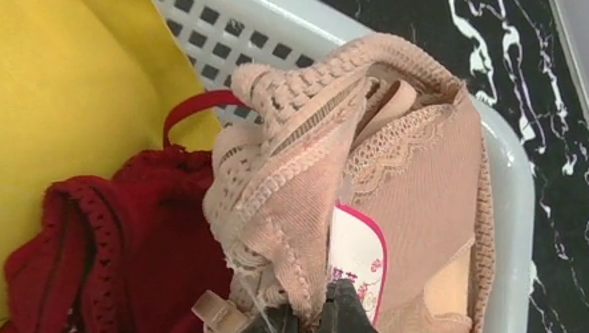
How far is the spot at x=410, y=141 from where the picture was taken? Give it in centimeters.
16.9 centimeters
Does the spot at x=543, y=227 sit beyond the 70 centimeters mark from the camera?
no
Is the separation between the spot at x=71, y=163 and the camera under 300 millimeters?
yes
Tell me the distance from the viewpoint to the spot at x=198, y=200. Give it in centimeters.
19.5 centimeters
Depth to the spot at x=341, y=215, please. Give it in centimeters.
14.0 centimeters
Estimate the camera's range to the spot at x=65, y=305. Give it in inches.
7.1 inches
